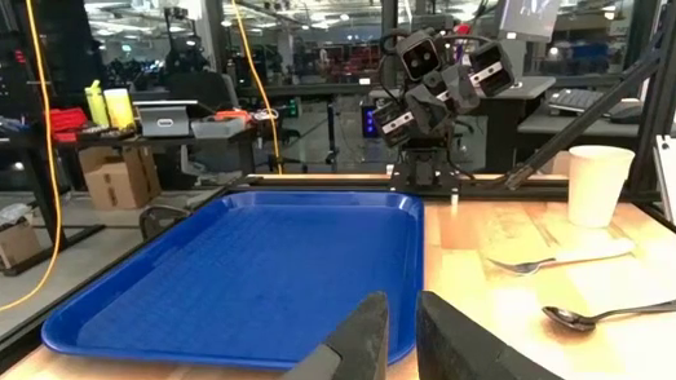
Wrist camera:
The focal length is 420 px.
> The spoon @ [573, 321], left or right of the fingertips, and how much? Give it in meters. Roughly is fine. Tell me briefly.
Relative to the jaws, the side-to-side position of the spoon @ [573, 321] is 0.18 meters right.
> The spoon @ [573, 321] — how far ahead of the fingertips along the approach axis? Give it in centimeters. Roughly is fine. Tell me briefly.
Along the gripper's pointing direction, the spoon @ [573, 321] lies ahead of the fingertips by 24 centimeters.
